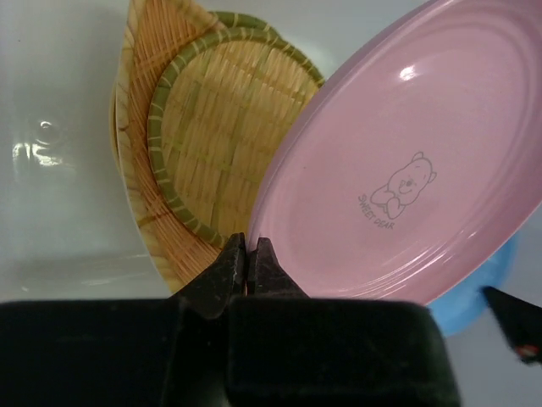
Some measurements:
Seen from the camera, point (x=356, y=266) lies at a depth of 19.7cm.
Seen from the camera, point (x=354, y=145) lies at a depth of 14.4cm.
Seen from the camera, point (x=180, y=210) lies at a depth of 24.0cm.
Seen from the camera, point (x=52, y=231) lies at a depth of 23.8cm.
Seen from the camera, point (x=212, y=135) lies at a depth of 26.5cm.
Seen from the camera, point (x=468, y=200) lies at a depth of 20.9cm.
The z-distance from the camera to point (x=483, y=383) is 66.6cm.
